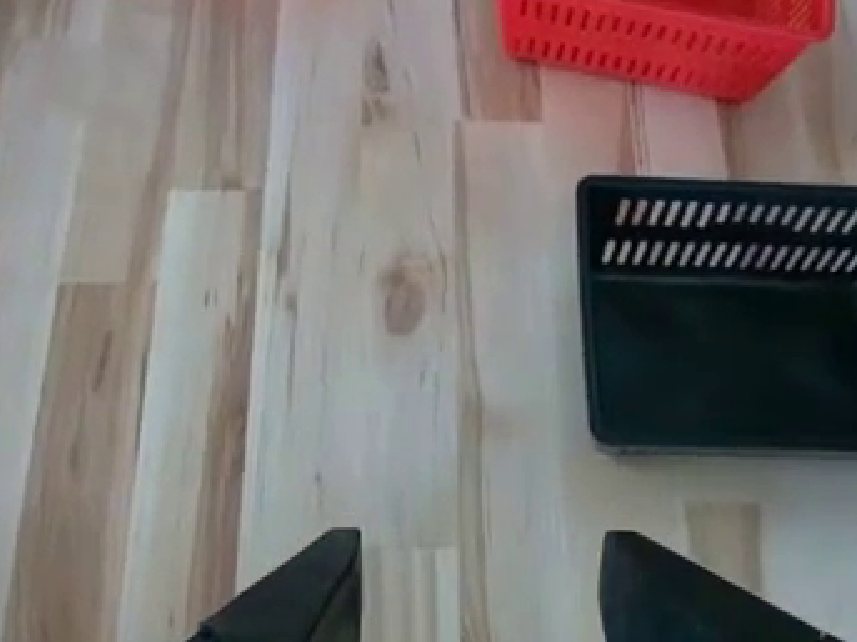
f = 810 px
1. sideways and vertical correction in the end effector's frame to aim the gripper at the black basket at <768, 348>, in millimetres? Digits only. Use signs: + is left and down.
[-144, 34]
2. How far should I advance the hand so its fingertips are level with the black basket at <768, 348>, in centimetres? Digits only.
25.8
